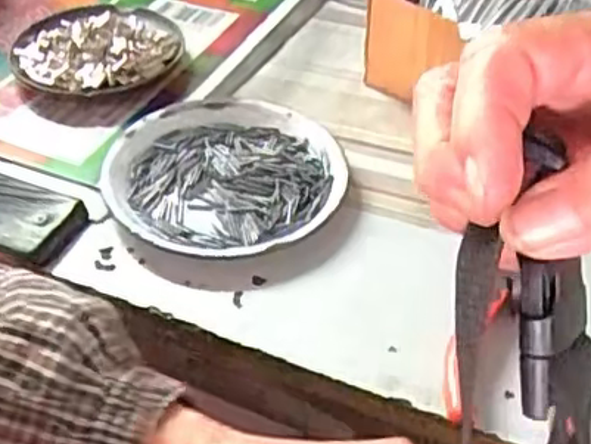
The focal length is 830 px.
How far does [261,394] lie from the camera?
39.5cm

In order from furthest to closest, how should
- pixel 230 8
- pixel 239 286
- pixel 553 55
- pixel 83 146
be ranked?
pixel 230 8
pixel 83 146
pixel 239 286
pixel 553 55

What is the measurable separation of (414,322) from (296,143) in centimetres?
14.7

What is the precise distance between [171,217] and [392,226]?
0.397 feet

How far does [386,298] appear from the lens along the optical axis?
41.1 cm

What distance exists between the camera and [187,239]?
1.426ft

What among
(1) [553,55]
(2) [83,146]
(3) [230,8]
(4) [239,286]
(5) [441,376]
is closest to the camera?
(1) [553,55]

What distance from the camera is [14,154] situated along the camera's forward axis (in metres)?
0.491

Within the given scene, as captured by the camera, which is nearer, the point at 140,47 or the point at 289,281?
the point at 289,281

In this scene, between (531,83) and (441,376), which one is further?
(441,376)

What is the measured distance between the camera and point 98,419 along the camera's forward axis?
290mm

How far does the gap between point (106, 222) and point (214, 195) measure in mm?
61

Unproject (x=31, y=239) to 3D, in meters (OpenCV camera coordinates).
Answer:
(-0.138, 0.009, 0.426)

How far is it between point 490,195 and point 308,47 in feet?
1.348

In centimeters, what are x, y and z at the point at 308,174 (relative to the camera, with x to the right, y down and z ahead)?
(0.7, -2.7, 46.9)

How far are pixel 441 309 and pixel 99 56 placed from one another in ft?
0.941

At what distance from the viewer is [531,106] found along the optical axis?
8.02 inches

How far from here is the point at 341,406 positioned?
1.252 ft

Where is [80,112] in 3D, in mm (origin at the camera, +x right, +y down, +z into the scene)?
(-138, -70, 520)

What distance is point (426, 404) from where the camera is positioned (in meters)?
0.367

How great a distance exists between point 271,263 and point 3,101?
230 mm

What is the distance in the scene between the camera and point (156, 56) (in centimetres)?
54.1

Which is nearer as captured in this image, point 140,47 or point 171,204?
point 171,204
